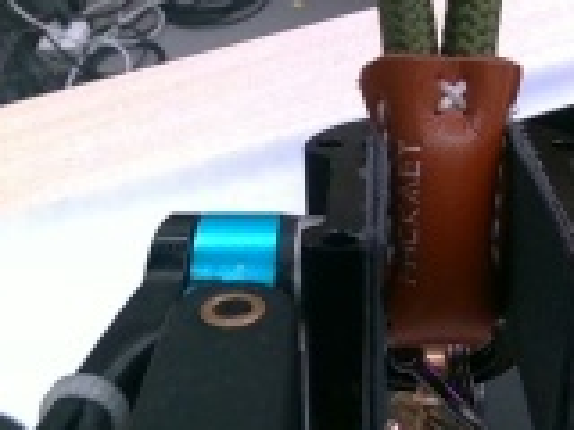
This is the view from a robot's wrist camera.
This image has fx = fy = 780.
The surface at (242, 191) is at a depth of 0.272 m.
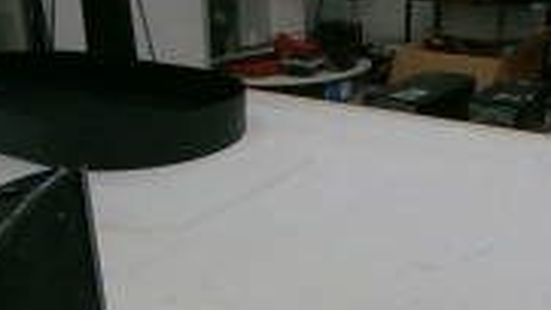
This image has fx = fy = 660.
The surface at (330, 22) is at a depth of 3.340 m.
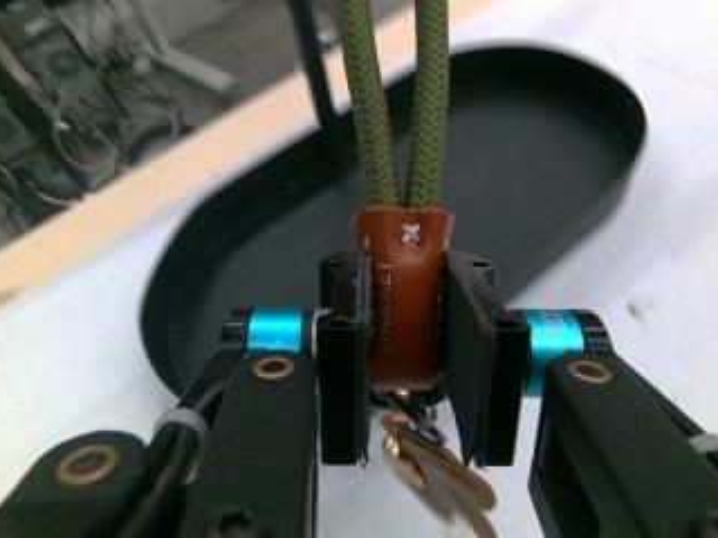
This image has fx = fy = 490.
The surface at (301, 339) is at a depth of 0.081 m.
